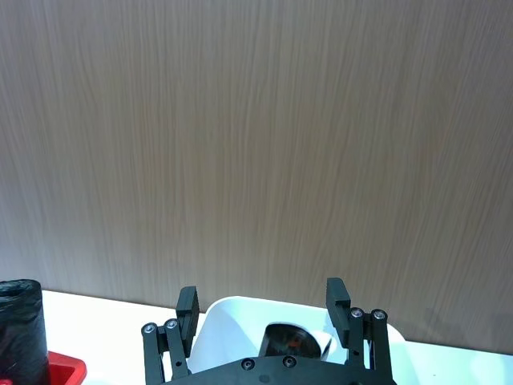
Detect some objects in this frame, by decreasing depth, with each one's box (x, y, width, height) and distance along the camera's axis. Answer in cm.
1. white plastic bin: [188, 297, 230, 87]; 33.7 cm
2. black plastic bag: [0, 280, 50, 105]; 25.5 cm

